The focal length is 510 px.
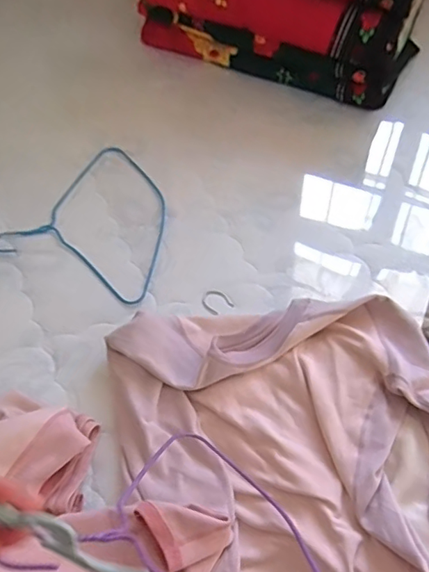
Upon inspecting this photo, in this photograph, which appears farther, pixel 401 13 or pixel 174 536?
pixel 401 13

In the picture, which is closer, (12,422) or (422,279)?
(12,422)

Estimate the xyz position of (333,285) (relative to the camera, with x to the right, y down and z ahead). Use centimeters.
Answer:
(20.1, 0.8, 85.6)

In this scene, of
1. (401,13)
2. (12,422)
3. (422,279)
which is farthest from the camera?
(401,13)

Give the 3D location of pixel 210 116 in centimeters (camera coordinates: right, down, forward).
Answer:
(-0.3, -32.0, 110.3)

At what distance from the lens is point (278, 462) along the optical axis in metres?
0.640

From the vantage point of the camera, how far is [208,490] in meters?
0.640

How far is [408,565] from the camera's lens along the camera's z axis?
528mm

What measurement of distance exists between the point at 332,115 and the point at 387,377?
0.633 m

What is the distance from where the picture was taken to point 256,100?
1137 millimetres

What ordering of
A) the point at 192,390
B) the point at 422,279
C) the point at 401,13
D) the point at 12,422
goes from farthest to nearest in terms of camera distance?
the point at 401,13, the point at 422,279, the point at 192,390, the point at 12,422

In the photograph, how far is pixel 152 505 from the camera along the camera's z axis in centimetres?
59.2

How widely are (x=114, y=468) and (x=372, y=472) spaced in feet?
1.134

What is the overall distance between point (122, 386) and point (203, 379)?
0.372 feet

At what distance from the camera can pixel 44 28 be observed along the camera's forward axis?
1297 millimetres

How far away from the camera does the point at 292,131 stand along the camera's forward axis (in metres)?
1.075

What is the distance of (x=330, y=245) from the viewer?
2.943 feet

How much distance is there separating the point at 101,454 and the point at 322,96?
0.855 m

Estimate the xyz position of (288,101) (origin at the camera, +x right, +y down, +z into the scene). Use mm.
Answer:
(158, -362, 1134)

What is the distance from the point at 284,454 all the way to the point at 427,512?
193mm

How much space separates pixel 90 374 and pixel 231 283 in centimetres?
27.4

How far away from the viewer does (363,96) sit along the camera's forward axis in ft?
3.554
